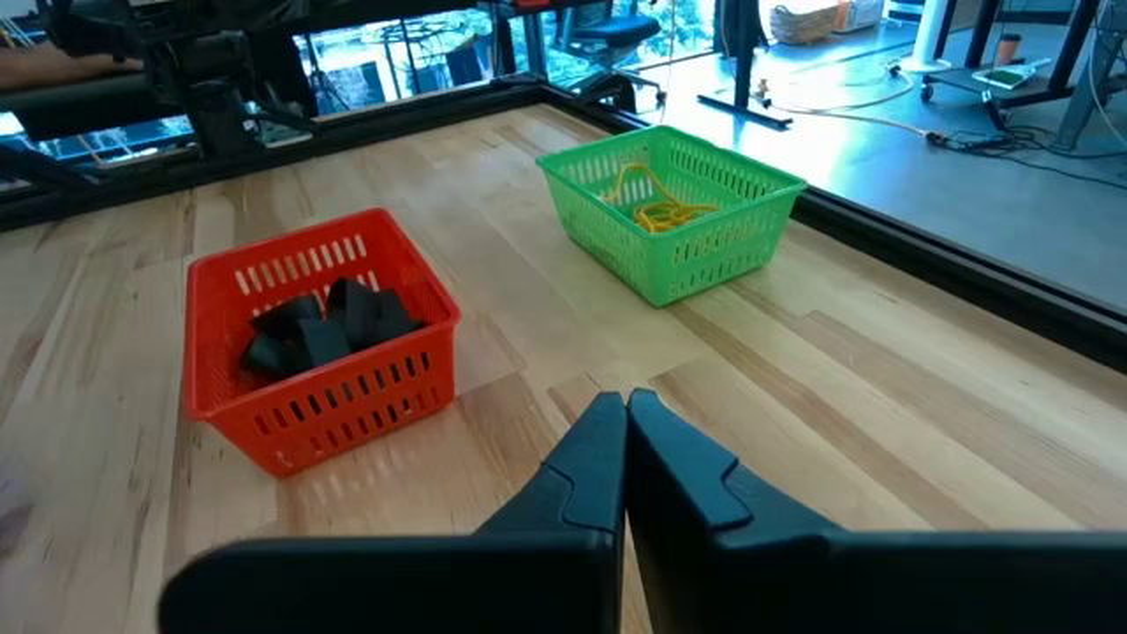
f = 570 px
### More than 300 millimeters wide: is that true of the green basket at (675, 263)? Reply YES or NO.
NO.

